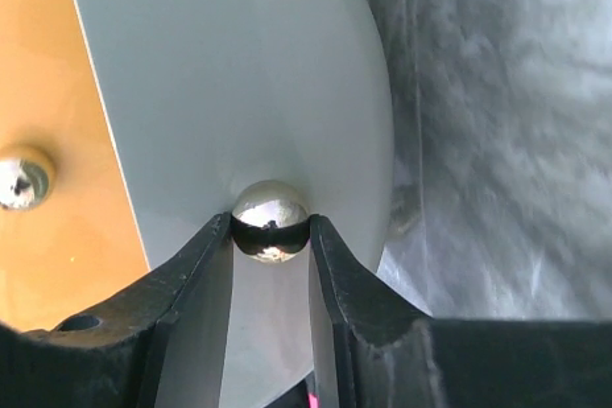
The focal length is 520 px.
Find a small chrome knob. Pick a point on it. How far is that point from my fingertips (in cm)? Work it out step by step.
Where the fingertips would meet: at (271, 224), depth: about 14.9 cm
Small chrome knob: at (20, 172), depth: about 17.3 cm
Ahead = object depth - fingertip depth = 17.3 - 14.9 = 2.4 cm
Right of the fingertips: about -8.5 cm
Down from the fingertips: about -1.4 cm
Distance = sqrt(ahead^2 + right^2 + down^2) = sqrt(2.4^2 + (-8.5)^2 + (-1.4)^2) = 8.9 cm
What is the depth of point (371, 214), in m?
0.166
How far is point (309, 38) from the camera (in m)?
0.134
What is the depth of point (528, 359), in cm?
3.2
